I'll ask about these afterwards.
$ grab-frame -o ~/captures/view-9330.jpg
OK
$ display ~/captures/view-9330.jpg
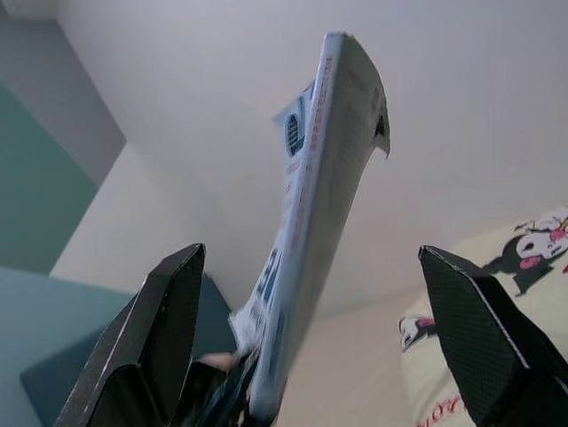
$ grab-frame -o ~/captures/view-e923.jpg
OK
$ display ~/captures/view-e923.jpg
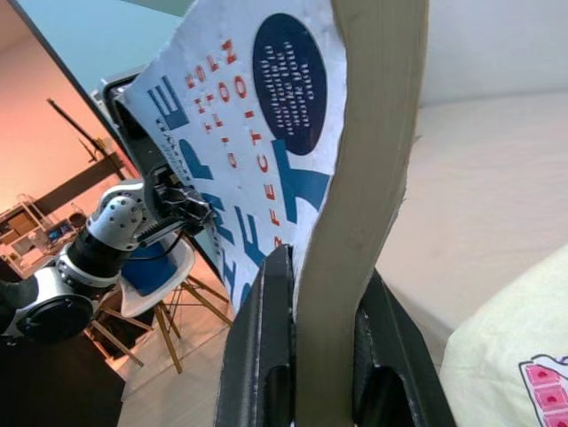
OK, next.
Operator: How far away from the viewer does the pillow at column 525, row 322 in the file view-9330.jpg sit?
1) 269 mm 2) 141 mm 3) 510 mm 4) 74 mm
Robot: 4)
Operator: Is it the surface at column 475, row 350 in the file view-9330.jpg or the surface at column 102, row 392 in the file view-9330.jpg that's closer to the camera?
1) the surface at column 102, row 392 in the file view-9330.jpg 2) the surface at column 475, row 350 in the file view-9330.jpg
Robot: 1)
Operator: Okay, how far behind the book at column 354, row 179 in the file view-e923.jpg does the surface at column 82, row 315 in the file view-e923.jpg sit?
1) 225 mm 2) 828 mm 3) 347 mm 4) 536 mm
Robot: 3)
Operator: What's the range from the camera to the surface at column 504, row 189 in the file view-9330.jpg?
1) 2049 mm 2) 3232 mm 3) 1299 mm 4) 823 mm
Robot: 4)
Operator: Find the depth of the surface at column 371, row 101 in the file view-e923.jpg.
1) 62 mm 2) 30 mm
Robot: 1)
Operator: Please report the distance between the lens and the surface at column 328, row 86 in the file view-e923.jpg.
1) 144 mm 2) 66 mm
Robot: 2)
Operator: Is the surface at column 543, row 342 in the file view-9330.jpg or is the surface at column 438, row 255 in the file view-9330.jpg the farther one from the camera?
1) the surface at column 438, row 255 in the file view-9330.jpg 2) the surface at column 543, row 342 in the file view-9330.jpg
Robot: 1)
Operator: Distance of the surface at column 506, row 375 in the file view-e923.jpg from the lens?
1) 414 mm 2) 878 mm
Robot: 1)
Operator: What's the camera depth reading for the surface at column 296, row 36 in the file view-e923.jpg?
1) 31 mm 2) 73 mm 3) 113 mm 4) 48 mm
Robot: 2)
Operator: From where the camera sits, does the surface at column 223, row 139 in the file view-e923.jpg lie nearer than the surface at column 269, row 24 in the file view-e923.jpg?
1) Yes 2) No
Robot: 2)
